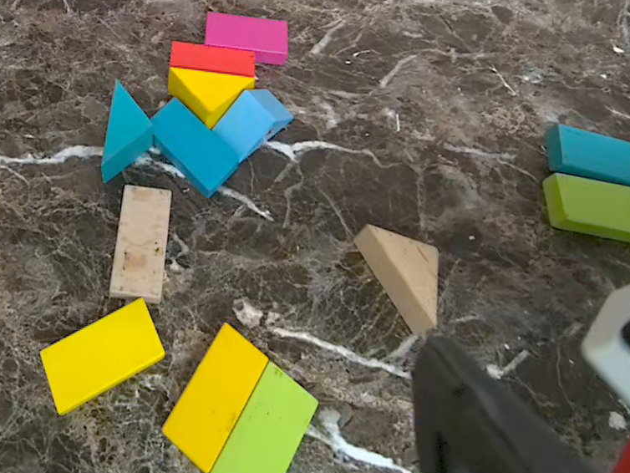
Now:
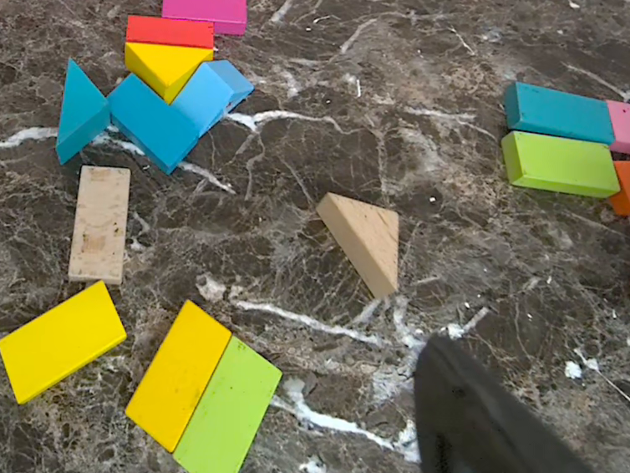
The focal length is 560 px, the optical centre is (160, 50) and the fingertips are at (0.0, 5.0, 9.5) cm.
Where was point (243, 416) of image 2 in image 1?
[278, 443]
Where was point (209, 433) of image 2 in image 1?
[244, 457]
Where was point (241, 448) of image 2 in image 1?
out of view
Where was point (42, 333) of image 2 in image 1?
[81, 346]
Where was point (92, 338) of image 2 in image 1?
[130, 355]
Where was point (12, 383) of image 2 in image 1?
[52, 393]
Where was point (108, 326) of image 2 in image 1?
[146, 344]
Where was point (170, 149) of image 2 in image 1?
[211, 173]
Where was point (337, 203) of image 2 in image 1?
[376, 235]
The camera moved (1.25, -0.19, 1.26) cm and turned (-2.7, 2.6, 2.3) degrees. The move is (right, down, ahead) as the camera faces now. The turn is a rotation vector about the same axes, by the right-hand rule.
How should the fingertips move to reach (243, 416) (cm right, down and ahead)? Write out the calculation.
Same point in image 1: (278, 443)
Lens distortion: small
Without the rotation = (278, 443) rotated by (2.7, -2.6, -2.3) degrees = (263, 397)
Parallax in x = 263 - 243 = 20 px
Pixels from centre = 263 - 160 = 103 px
Depth = (focal length * move right - pixels from centre * move ahead) / parallax = (560 * 1.25 - 103 * 1.26) / 20 = (700 - 129.78) / 20 = 570.22 / 20 = 28.5 cm
Right of the camera: about 4.2 cm
Down from the camera: about 17.5 cm
From the fingertips = (right, down, depth) - fingertips = (4.2, 17.5, 28.5) - (0.0, 5.0, 9.5) = (4.2, 12.5, 19.0) cm
Between the fingers? no
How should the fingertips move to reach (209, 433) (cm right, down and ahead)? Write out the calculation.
Same point in image 1: (244, 457)
Lens distortion: small
Without the rotation = (244, 457) rotated by (2.7, -2.6, -2.3) degrees = (231, 413)
Parallax in x = 231 - 209 = 22 px
Pixels from centre = 231 - 160 = 71 px
Depth = (focal length * move right - pixels from centre * move ahead) / parallax = (560 * 1.25 - 71 * 1.26) / 22 = (700 - 89.46) / 22 = 610.54 / 22 = 27.8 cm
Right of the camera: about 2.4 cm
Down from the camera: about 17.9 cm
From the fingertips = (right, down, depth) - fingertips = (2.4, 17.9, 27.8) - (0.0, 5.0, 9.5) = (2.4, 12.9, 18.3) cm
Between the fingers? no
